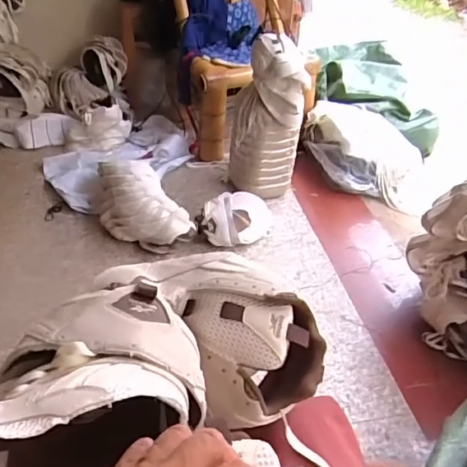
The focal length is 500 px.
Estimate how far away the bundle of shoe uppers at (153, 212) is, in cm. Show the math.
Opposite edges: (100, 162), (170, 252)
True size ≈ 30.9 cm
Size in the image = sqrt((170 - 100)^2 + (252 - 162)^2) = 114 px
Depth = focal length * true size / size in the image = 500 * 30.9 / 114 = 135.5 cm
